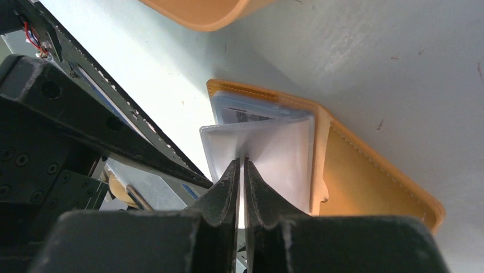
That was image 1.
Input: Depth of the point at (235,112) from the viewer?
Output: 168 millimeters.
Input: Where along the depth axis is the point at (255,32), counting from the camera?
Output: 135 millimeters.
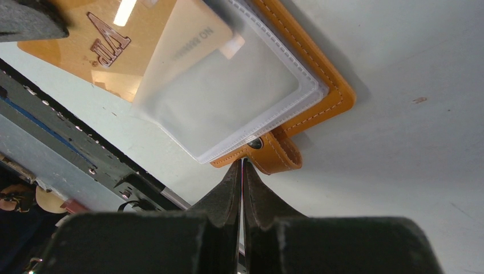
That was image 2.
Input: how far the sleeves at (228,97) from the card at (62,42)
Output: 70 millimeters.
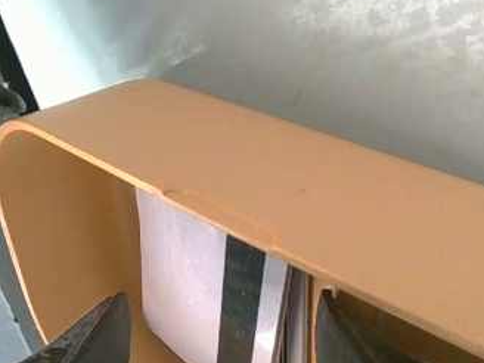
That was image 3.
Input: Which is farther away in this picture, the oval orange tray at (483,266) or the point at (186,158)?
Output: The point at (186,158).
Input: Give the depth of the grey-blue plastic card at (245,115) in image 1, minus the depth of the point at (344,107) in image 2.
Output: 78 millimeters.
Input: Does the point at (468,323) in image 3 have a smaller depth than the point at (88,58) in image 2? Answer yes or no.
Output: Yes.
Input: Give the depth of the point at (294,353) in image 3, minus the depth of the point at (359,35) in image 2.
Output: 86 millimeters.
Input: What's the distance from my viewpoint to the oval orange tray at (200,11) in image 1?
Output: 102 millimeters.
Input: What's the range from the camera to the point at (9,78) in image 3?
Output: 245 millimeters.
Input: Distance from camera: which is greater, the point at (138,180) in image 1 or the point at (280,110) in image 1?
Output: The point at (138,180) in image 1.
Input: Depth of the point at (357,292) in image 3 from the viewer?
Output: 84 millimeters.
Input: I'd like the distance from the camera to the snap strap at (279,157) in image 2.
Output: 113 millimeters.
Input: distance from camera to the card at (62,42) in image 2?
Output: 98 millimeters.
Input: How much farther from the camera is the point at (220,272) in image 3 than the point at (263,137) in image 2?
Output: 52 millimeters.
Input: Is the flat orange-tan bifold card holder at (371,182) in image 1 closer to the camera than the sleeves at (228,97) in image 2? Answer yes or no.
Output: No.
